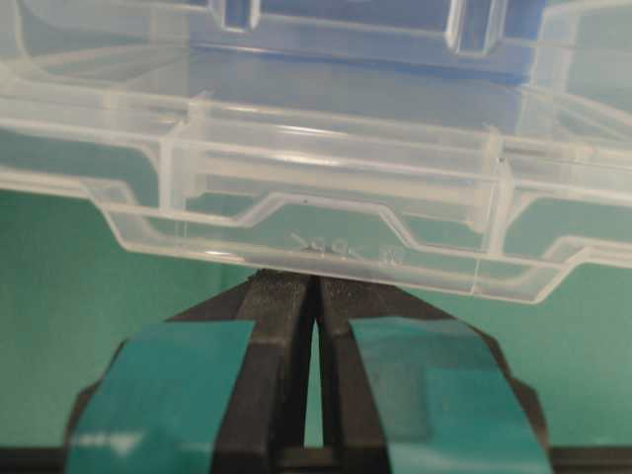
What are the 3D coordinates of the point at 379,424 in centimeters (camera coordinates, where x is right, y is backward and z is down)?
(0.8, -6.8, 2.1)

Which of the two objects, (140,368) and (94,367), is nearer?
(140,368)

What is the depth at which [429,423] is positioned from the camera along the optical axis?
0.221ft

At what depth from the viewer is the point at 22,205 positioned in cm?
32.4

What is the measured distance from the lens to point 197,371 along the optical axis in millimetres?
77

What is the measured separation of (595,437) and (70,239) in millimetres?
300

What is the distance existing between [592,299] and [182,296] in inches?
8.30

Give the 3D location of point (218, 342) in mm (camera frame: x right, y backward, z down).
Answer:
(-12, -85, 15)

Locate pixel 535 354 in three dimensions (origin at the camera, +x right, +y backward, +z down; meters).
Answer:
(0.120, -0.327, 0.063)

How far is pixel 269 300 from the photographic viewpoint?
0.10 m

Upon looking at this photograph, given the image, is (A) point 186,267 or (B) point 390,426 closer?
(B) point 390,426

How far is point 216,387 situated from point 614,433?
1.080 feet

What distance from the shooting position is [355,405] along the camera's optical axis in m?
0.07

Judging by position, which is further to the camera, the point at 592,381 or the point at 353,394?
the point at 592,381

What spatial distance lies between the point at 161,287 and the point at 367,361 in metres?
0.26

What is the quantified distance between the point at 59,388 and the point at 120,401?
1.021 ft

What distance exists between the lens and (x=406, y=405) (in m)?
0.07

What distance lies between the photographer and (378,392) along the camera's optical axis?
0.07m

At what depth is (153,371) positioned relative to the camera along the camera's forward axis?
0.252 ft

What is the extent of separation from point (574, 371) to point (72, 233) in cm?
27.2

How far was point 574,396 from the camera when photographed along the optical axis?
1.090ft
